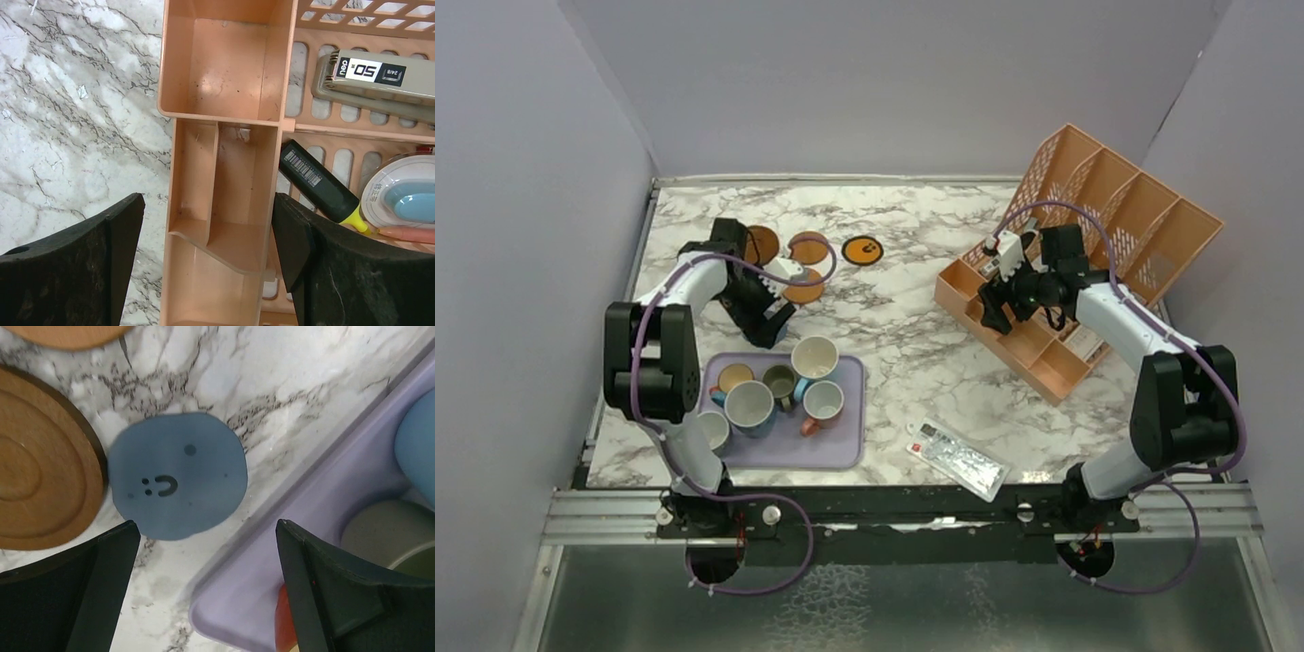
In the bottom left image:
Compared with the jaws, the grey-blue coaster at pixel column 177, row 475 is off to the left.
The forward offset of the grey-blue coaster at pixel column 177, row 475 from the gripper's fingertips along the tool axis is 3.0 cm.
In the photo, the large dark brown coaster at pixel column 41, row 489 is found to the left of the gripper.
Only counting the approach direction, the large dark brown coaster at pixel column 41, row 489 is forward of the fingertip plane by 1.8 cm.
